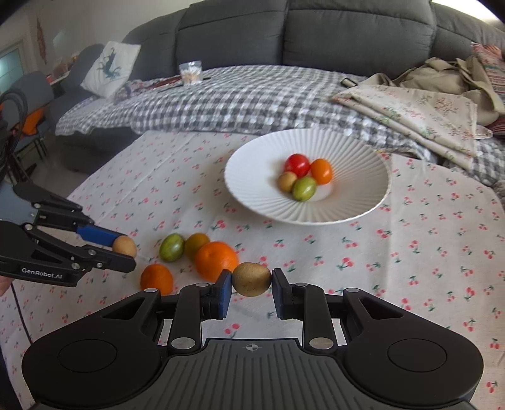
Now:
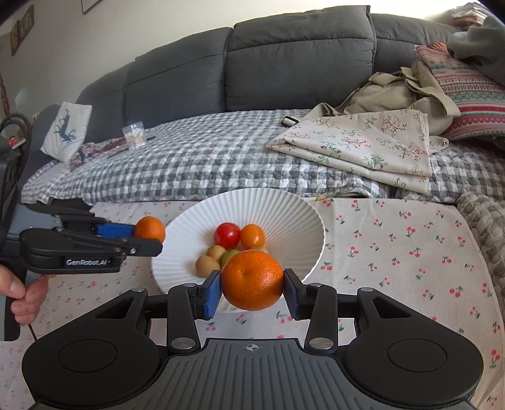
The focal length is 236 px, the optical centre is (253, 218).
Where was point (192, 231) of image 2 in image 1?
[260, 159]
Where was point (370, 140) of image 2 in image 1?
[424, 114]
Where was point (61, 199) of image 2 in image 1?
[104, 128]
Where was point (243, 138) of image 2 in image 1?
[307, 88]
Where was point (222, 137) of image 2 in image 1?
[285, 84]
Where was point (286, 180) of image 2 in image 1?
[350, 130]
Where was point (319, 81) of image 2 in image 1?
[378, 53]
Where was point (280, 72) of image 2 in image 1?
[341, 37]
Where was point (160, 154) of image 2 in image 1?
[222, 90]
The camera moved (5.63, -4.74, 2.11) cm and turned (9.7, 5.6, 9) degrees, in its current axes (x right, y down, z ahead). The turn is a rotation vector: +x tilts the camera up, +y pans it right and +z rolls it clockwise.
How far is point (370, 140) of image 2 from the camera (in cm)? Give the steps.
Match in image 1: (424, 114)
Lens distortion: too large to triangulate
Depth by eye ≈ 41.4 cm
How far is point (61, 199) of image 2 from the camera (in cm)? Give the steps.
Match in image 1: (104, 128)
Lens distortion: too large to triangulate
Depth by eye ≈ 62.8 cm
